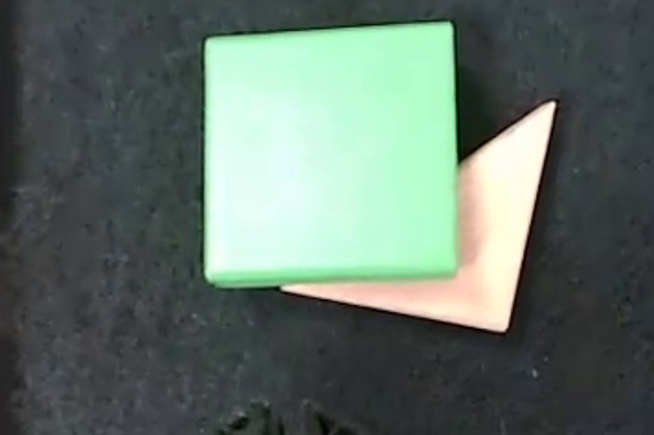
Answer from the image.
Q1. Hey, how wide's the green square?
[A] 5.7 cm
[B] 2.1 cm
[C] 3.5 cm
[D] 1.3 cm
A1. [C]

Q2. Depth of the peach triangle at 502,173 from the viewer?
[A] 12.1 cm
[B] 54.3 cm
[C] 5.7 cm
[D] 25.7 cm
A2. [A]

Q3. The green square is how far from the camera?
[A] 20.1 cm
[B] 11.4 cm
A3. [B]

